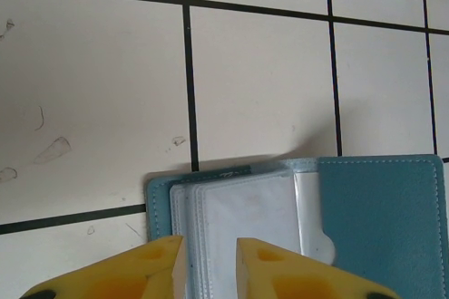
- Is the target, the flat teal wallet-like card holder located at (380,240), left or right of where the fingers are?
- Going by the photo, right.
- How far forward of the tool tip is the flat teal wallet-like card holder located at (380,240), along the tool axis, in inches?
- Something like 2.6 in.
